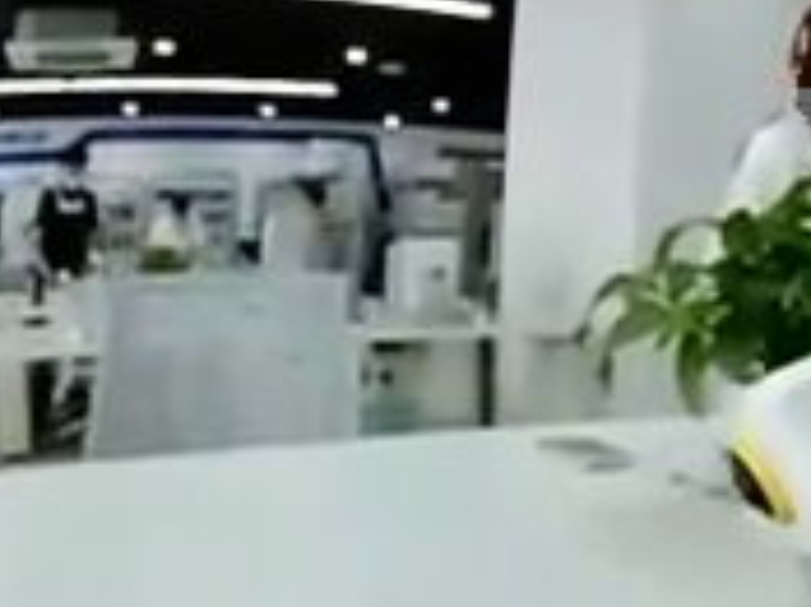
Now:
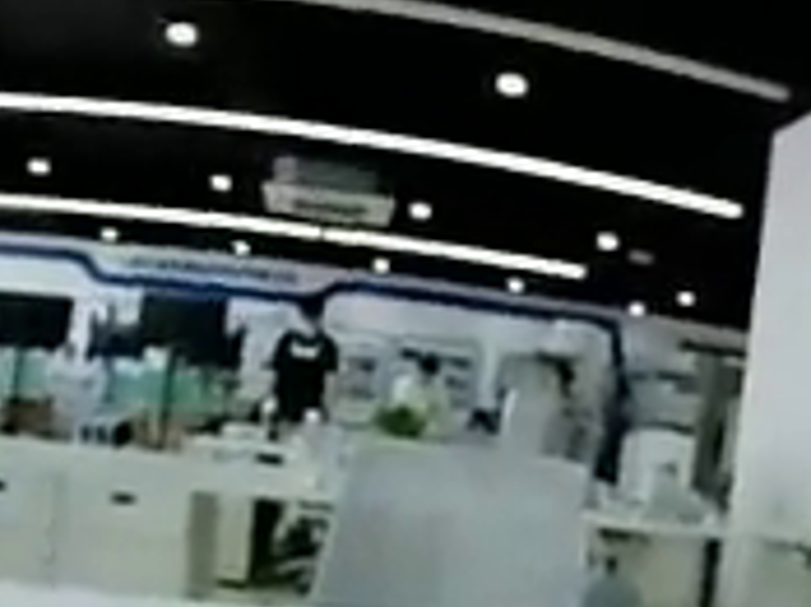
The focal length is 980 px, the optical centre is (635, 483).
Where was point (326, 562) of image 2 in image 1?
[99, 416]
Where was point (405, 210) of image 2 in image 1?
[150, 49]
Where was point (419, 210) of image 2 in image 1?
[164, 47]
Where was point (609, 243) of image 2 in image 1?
[359, 57]
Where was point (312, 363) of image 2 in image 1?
[76, 218]
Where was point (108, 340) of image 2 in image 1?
out of view
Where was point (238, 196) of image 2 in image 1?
out of view
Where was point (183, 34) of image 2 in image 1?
out of view
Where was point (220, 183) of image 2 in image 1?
out of view
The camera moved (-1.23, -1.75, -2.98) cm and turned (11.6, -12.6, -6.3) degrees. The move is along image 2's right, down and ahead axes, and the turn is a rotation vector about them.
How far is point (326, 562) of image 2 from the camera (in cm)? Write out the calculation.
Same point in image 1: (99, 416)
Lens distortion: too large to triangulate
Estimated depth ≈ 168.7 cm
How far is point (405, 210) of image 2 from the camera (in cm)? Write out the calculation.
Same point in image 1: (150, 49)
Lens distortion: too large to triangulate
Estimated depth ≈ 532.1 cm
